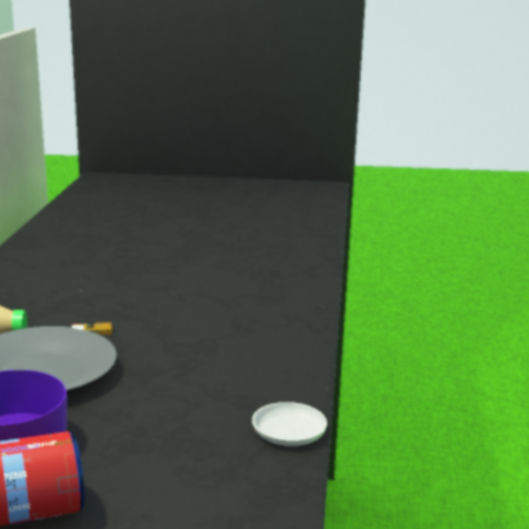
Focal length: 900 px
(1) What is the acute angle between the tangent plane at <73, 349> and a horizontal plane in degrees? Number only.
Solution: 24
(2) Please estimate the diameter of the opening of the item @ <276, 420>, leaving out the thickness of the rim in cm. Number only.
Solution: 7.5
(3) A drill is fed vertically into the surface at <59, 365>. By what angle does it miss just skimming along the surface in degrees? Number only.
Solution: 90
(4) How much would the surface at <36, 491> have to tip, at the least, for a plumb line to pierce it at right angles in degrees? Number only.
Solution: 75
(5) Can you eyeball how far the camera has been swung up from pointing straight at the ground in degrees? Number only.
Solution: 70
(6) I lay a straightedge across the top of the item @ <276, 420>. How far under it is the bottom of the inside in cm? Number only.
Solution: 1.1
